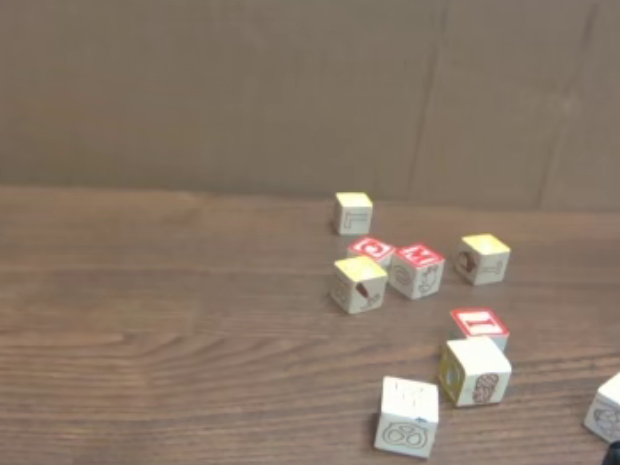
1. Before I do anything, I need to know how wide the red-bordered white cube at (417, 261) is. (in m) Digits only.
0.039
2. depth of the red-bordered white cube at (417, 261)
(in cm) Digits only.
44.7
